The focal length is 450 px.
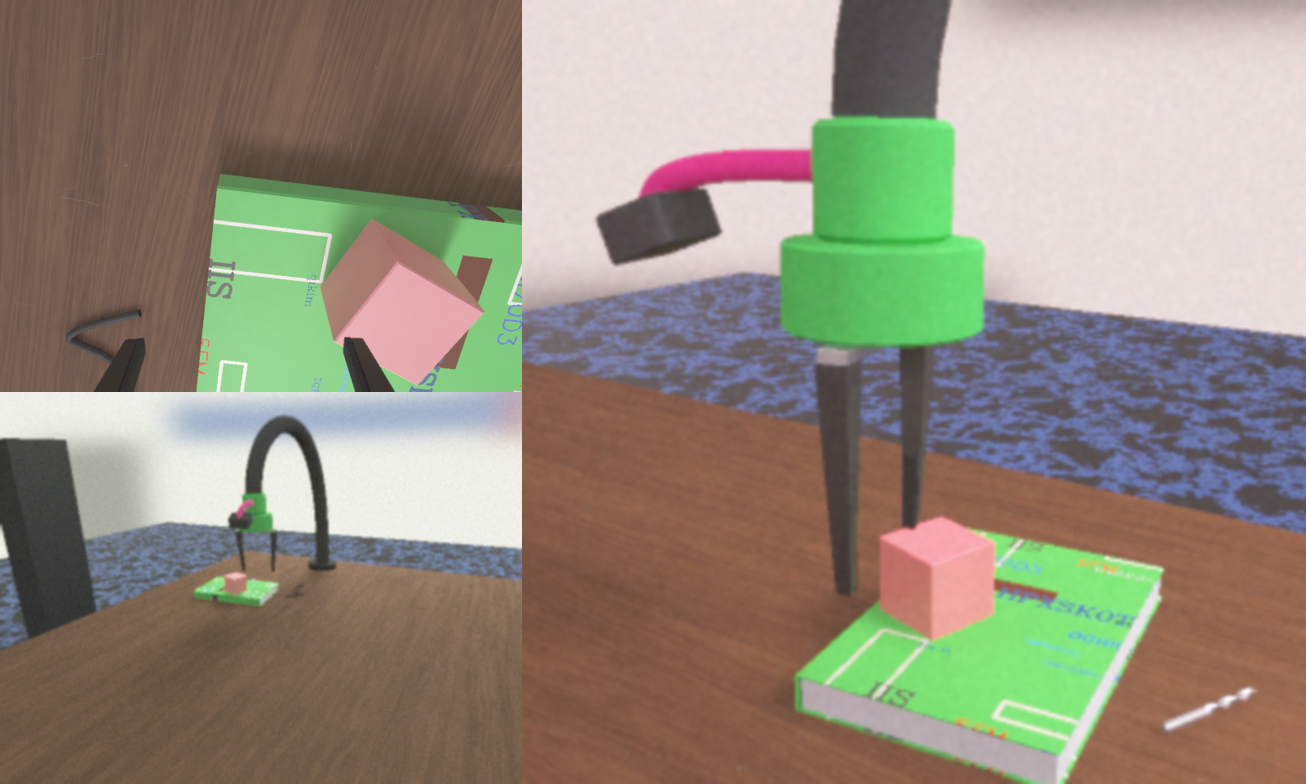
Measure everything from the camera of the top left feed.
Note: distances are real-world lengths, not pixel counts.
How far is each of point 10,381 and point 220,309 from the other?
0.142 metres

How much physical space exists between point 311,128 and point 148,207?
0.293 ft

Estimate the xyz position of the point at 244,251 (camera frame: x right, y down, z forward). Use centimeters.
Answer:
(-0.8, 2.6, 21.1)

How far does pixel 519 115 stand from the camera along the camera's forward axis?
20.9 centimetres

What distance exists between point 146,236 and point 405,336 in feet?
0.432

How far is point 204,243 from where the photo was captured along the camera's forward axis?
0.755ft

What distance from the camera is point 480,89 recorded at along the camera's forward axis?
20.5 centimetres

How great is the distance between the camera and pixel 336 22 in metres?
0.195

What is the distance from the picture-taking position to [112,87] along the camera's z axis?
0.203m

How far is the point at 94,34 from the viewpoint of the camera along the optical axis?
19.6cm

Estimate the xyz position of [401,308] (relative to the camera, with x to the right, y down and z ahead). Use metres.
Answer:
(0.054, 0.044, 0.173)

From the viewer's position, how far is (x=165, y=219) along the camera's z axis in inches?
8.88

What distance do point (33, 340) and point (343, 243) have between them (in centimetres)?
18.2

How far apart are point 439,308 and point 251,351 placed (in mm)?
100

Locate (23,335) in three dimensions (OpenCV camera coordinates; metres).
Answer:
(-0.133, 0.078, 0.249)

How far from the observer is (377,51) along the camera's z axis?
0.652 ft

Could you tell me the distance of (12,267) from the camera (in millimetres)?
234
